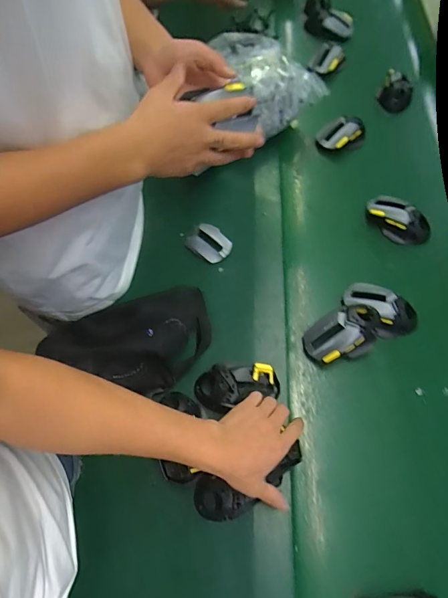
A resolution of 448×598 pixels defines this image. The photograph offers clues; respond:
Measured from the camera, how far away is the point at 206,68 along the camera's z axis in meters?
0.465

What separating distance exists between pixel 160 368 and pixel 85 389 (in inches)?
8.08

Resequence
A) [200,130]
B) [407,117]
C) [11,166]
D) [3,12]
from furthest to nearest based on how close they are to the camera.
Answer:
[407,117] > [200,130] > [11,166] > [3,12]

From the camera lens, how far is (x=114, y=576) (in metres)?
0.487

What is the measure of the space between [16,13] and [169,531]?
1.859 feet

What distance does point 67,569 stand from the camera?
40.9 centimetres

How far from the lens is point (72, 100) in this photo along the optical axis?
0.385m

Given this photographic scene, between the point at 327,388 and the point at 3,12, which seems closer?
the point at 3,12

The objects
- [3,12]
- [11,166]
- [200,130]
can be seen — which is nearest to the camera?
[3,12]

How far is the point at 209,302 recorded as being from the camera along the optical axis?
2.120ft

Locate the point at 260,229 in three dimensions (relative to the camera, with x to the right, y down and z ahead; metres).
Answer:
(0.065, -0.125, 0.699)

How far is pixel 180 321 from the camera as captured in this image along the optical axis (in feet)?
1.938

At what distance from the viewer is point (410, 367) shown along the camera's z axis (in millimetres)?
593

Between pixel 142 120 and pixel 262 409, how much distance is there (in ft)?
1.163

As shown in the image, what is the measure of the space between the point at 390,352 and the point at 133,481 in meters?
0.419

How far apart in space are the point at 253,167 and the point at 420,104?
0.406 metres

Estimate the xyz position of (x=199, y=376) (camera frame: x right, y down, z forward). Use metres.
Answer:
(-0.036, 0.115, 0.577)

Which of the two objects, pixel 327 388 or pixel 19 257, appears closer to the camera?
pixel 19 257

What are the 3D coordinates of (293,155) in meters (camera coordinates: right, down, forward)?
(0.137, -0.281, 0.766)

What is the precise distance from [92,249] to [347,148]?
0.558 meters

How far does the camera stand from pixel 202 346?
600 mm

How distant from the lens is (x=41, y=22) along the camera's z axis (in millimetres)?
301

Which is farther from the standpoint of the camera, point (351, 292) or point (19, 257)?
point (351, 292)
